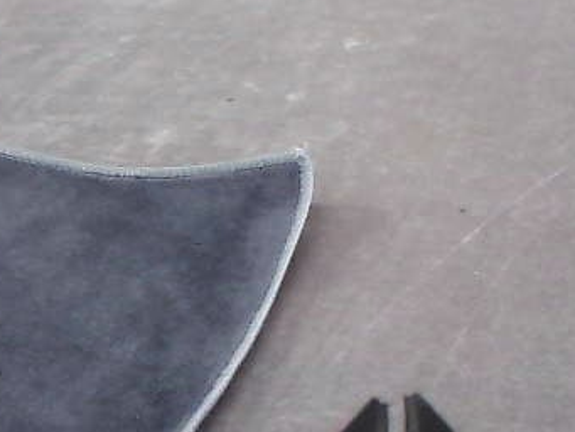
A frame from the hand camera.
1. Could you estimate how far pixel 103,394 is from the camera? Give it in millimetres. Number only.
287
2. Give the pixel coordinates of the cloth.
44,346
